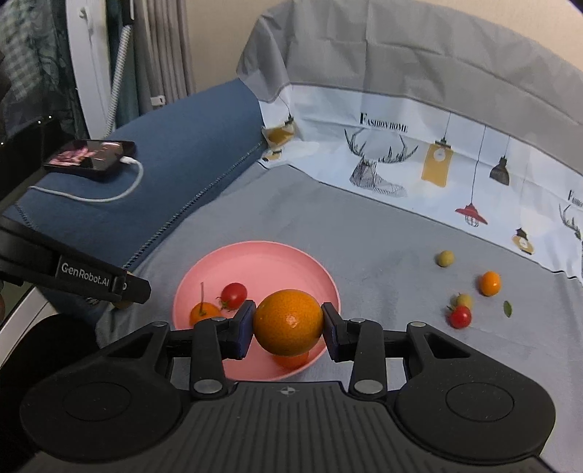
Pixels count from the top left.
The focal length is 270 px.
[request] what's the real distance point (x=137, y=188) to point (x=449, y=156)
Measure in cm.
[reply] 62.9 cm
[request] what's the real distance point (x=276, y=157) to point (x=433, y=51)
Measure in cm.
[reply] 45.7 cm
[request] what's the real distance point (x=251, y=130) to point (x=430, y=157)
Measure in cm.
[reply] 41.4 cm
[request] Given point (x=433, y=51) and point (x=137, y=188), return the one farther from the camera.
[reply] point (x=433, y=51)
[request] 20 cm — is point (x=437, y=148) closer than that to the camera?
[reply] no
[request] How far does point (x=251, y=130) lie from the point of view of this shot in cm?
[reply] 55.7 cm
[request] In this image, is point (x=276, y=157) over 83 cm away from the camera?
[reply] no
